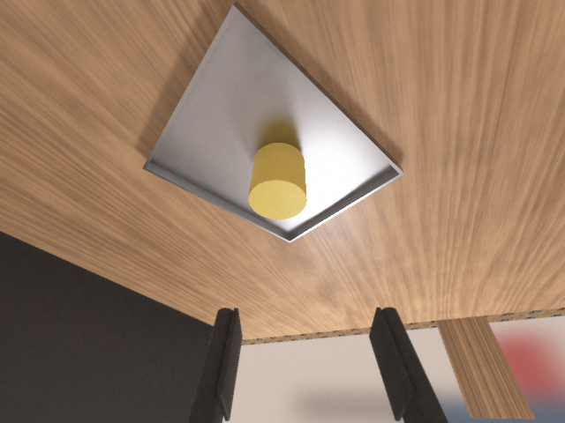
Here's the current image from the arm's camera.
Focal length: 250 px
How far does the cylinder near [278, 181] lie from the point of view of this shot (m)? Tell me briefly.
About 0.205 metres from the camera.
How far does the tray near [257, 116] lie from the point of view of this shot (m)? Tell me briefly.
About 0.218 metres from the camera.
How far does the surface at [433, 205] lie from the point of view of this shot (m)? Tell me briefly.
About 0.306 metres from the camera.
